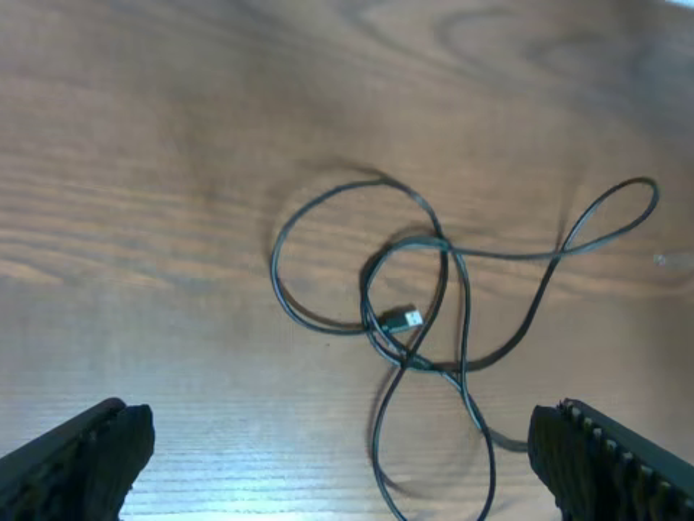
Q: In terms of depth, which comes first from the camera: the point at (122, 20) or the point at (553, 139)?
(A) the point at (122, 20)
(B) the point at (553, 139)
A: A
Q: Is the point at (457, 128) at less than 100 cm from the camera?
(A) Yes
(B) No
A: A
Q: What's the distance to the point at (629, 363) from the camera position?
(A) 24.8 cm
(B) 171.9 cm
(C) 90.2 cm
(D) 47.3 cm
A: D
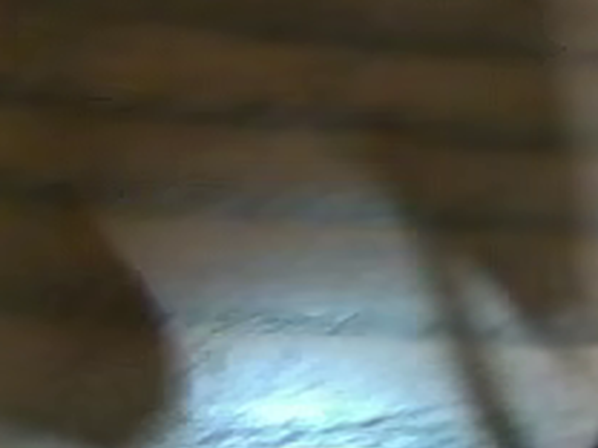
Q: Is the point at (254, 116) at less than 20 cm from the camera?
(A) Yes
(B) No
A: A
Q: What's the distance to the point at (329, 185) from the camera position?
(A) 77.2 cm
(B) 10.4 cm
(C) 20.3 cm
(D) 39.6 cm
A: B
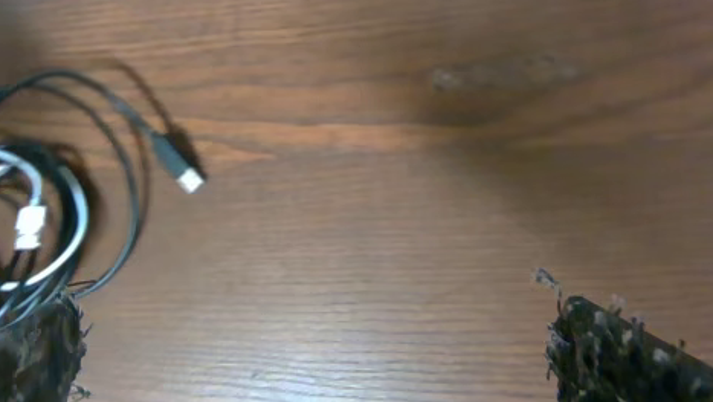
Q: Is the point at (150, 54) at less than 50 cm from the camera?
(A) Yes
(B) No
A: A
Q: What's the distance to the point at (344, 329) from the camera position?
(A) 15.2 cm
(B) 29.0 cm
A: B
